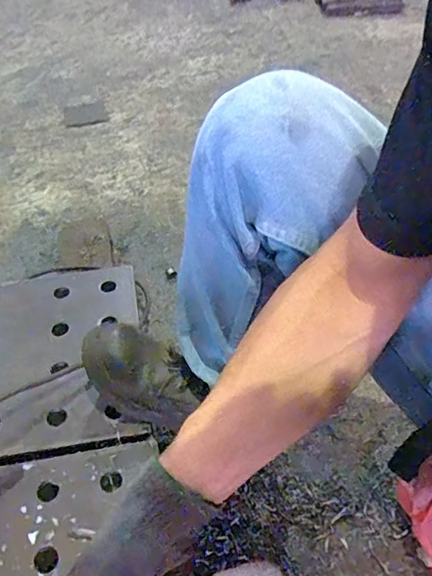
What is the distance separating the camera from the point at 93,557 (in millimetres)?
500

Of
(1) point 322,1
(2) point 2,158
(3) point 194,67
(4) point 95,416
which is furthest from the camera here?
(1) point 322,1

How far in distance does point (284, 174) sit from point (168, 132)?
3.172 ft

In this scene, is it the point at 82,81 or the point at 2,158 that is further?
the point at 82,81

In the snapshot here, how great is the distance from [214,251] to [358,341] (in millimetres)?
153

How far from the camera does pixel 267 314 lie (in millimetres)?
357

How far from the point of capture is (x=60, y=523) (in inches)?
20.34

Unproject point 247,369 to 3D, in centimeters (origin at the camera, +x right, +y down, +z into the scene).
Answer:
(2.2, 5.9, 35.1)

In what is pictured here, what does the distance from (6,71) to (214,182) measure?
1.460 m

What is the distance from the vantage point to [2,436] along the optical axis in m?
0.584

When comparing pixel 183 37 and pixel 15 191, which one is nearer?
pixel 15 191

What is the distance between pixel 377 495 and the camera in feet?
2.058

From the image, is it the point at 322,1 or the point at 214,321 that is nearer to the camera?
the point at 214,321

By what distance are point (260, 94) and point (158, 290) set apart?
57.4 cm

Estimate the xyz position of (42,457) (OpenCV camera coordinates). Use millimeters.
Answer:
(-213, 208, 569)

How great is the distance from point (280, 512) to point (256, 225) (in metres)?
0.412

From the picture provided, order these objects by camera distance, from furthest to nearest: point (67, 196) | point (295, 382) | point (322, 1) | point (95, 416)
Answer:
point (322, 1), point (67, 196), point (95, 416), point (295, 382)

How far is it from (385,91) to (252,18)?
0.554 meters

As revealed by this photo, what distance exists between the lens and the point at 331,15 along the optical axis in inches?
62.91

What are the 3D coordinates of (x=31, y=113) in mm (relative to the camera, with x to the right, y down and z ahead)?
(-537, -506, 1380)

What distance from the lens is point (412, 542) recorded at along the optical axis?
1.941 feet

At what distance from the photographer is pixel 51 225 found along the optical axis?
1024 millimetres

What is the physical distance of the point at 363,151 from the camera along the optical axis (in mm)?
360
